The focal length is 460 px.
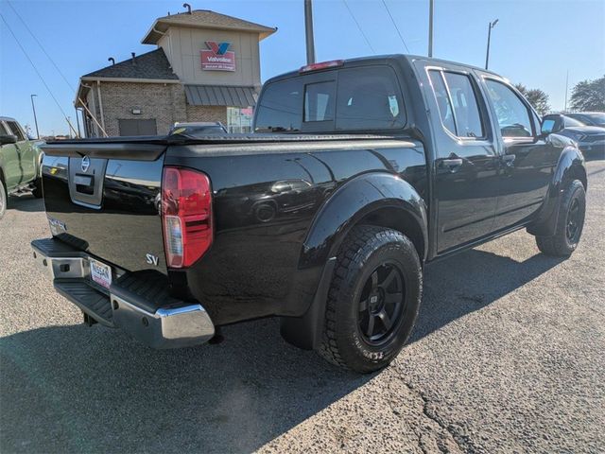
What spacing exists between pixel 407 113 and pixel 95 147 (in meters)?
2.05

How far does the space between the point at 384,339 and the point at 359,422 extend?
2.08ft

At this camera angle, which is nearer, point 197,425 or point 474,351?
point 197,425

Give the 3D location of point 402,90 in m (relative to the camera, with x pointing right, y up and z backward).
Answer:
(0.71, 0.98, -3.26)

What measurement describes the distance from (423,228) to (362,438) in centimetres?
141

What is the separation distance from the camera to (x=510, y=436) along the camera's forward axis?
2227 millimetres

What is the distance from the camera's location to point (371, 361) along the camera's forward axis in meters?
2.72

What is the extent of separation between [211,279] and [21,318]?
8.04 ft

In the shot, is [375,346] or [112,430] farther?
[375,346]

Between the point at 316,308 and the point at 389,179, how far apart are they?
0.94m

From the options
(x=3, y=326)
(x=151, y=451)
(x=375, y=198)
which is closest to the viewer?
(x=151, y=451)

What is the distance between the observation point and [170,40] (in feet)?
71.7

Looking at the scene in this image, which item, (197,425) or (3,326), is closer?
(197,425)

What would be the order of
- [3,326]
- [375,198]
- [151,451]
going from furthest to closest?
[3,326]
[375,198]
[151,451]

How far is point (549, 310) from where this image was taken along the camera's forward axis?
3729 millimetres

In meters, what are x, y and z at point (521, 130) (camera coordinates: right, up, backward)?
(2.10, 0.93, -4.37)

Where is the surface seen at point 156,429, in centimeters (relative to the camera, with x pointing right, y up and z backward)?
(-74, -102, -229)

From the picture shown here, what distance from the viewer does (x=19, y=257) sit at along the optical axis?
5.41m

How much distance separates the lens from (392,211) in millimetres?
2930

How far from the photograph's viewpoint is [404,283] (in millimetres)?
2943

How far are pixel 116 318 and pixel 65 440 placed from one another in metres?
0.66

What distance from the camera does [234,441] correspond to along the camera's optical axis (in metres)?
2.22

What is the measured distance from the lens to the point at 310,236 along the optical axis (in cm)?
237
